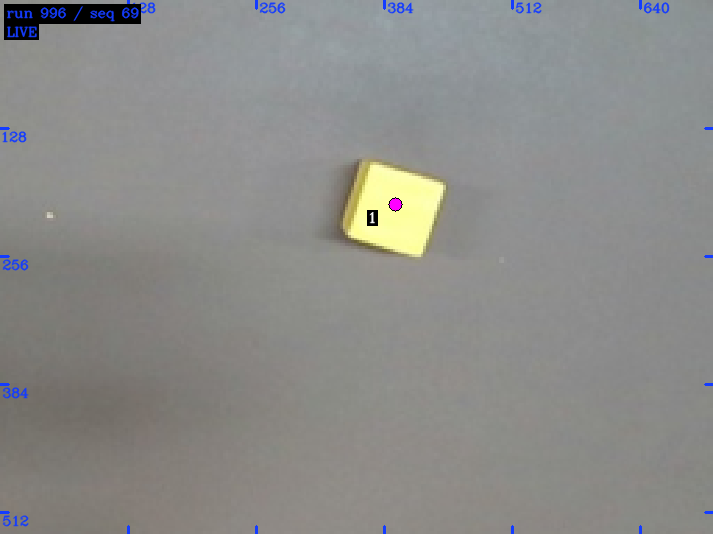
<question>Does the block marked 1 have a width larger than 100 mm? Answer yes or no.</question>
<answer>No</answer>
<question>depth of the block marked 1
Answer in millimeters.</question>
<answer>Looks like 577 mm.</answer>
